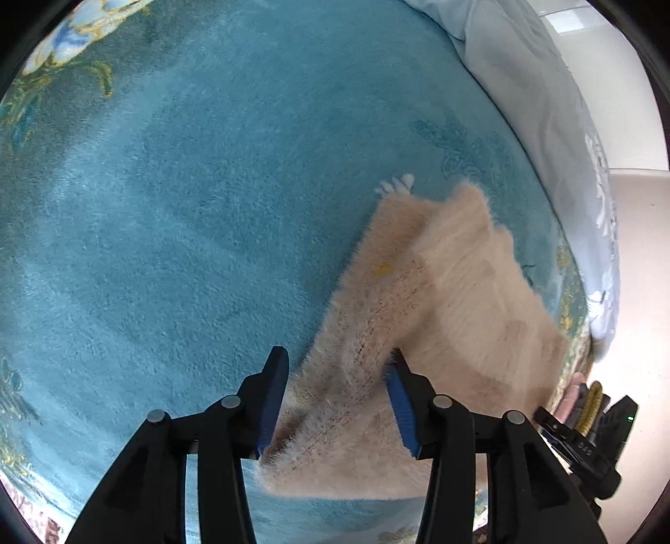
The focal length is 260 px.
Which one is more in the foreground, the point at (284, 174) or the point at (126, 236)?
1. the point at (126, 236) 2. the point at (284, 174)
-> 1.
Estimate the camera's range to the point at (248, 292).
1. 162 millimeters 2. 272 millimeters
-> 1.
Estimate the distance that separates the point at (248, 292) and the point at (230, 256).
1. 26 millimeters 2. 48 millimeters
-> 1.
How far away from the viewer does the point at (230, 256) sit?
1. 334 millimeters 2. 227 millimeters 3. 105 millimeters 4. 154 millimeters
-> 4.
